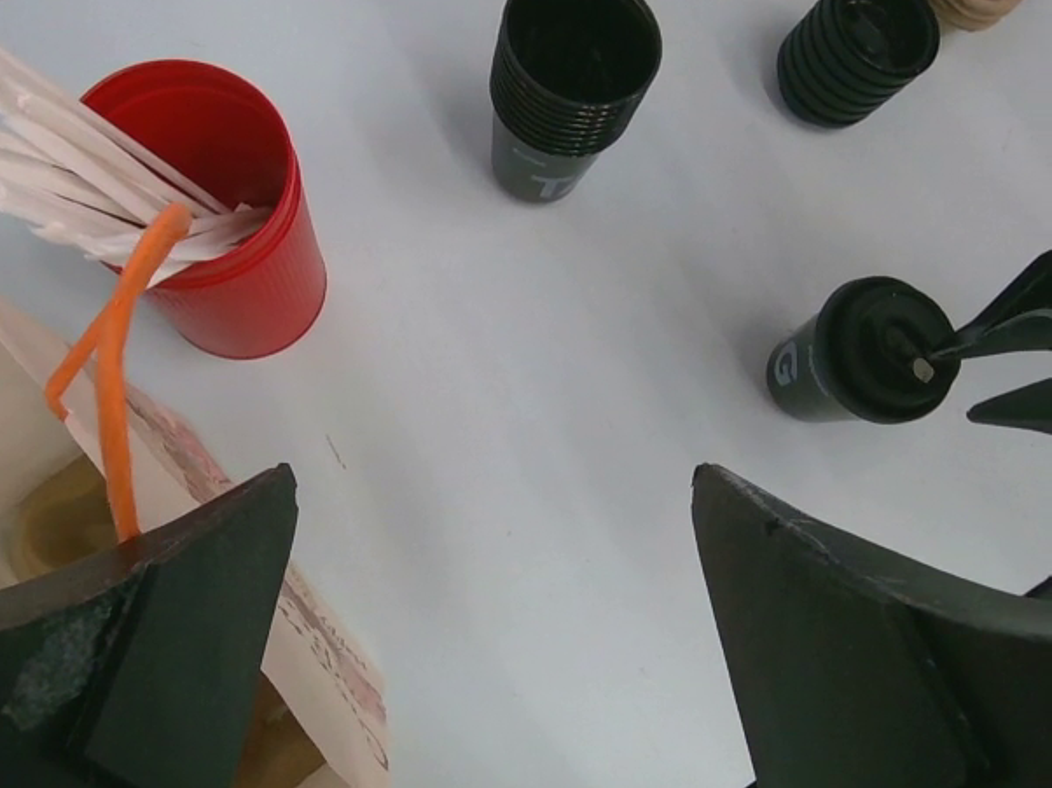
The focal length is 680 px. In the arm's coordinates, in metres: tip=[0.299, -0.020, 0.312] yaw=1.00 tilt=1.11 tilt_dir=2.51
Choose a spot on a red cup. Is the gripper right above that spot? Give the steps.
Red cup: pixel (242, 304)
Going straight down, the gripper lands at: (443, 533)
Offset right in the picture ≈ -0.108 m
Offset up in the picture ≈ 0.113 m
Picture right, in the arm's axes = (cos(yaw), sin(yaw)) = (cos(1.00), sin(1.00)) = (0.540, 0.841)
Picture up, in the arm's axes = (-sin(yaw), cos(yaw)) = (-0.841, 0.540)
Move = offset right × picture right + offset up × picture up = -0.108 × (0.540, 0.841) + 0.113 × (-0.841, 0.540) = (-0.153, -0.030) m
New position = tip + move = (0.299, -0.020) + (-0.153, -0.030) = (0.146, -0.050) m
Length of the move = √((-0.153)² + (-0.030)²) = 0.156 m
Lined up (within 0.02 m)? 0.156 ≥ 0.02, so no
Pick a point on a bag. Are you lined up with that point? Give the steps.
Bag: pixel (0, 441)
Going straight down, the gripper lands at: (443, 533)
Offset right in the picture ≈ -0.210 m
Offset up in the picture ≈ 0.039 m
Picture right, in the arm's axes = (cos(yaw), sin(yaw)) = (cos(1.00), sin(1.00)) = (0.540, 0.841)
Picture up, in the arm's axes = (-sin(yaw), cos(yaw)) = (-0.841, 0.540)
Move = offset right × picture right + offset up × picture up = -0.210 × (0.540, 0.841) + 0.039 × (-0.841, 0.540) = (-0.146, -0.156) m
New position = tip + move = (0.299, -0.020) + (-0.146, -0.156) = (0.153, -0.176) m
Length of the move = √((-0.146)² + (-0.156)²) = 0.214 m
Lined up (within 0.02 m)? 0.214 ≥ 0.02, so no
